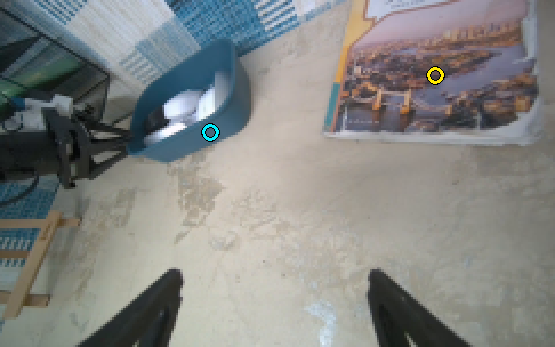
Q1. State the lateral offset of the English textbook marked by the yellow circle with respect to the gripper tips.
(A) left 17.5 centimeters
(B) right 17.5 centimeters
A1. (B) right 17.5 centimeters

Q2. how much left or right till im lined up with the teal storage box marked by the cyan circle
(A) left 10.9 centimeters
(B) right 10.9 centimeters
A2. (A) left 10.9 centimeters

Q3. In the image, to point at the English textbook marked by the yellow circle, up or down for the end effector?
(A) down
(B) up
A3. (B) up

